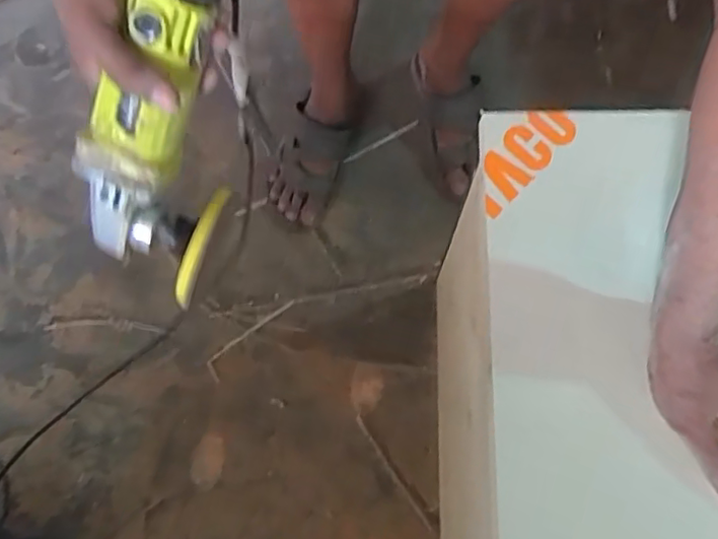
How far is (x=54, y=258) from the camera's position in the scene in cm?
98.3

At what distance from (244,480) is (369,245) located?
1.342ft

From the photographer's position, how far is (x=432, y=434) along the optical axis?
0.898m

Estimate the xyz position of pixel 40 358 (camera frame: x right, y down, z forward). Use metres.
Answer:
(-0.498, 0.141, 0.946)

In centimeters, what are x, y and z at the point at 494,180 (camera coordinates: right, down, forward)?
(10.9, -7.1, 49.9)

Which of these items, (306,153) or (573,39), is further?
(573,39)

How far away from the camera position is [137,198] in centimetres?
43.6

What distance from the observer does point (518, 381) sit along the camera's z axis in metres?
0.463

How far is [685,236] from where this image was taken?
37.9 centimetres

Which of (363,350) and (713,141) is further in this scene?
(363,350)

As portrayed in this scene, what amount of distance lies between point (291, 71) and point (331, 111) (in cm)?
16.3

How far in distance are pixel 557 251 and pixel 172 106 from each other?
0.310 meters

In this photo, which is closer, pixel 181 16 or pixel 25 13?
pixel 181 16

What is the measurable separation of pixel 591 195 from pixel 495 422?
0.201m

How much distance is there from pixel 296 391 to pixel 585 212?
1.836ft

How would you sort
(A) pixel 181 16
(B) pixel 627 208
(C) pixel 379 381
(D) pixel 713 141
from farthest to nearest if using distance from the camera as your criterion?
(C) pixel 379 381
(B) pixel 627 208
(A) pixel 181 16
(D) pixel 713 141

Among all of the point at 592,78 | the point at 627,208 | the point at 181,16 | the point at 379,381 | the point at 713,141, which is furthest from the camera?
the point at 592,78

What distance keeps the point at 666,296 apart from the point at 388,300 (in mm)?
575

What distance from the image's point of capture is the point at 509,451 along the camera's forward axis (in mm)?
446

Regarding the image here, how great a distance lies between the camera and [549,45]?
3.565 ft

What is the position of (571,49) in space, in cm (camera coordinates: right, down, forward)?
(36.6, -37.7, 108.0)

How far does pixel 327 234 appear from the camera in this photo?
0.987 m

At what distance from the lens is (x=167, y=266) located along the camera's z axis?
3.177 feet
